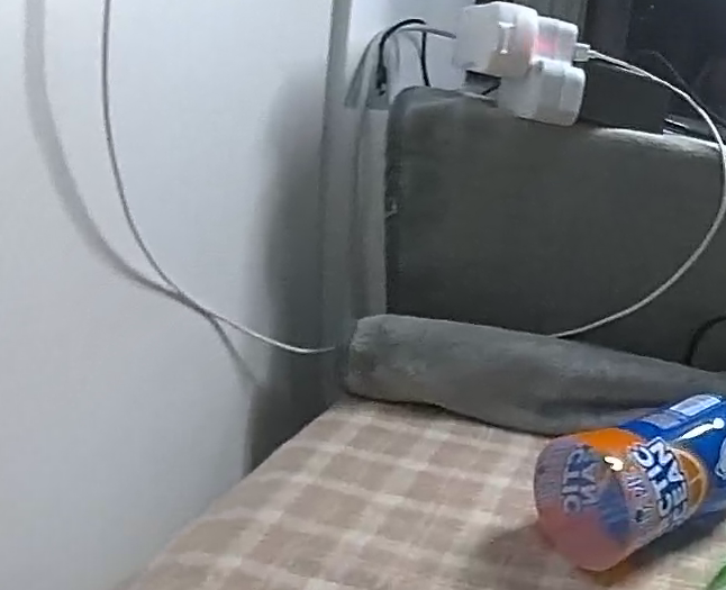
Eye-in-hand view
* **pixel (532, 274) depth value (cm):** 47.4
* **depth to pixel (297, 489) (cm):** 37.0
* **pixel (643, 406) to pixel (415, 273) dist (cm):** 19.0
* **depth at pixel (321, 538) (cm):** 32.8
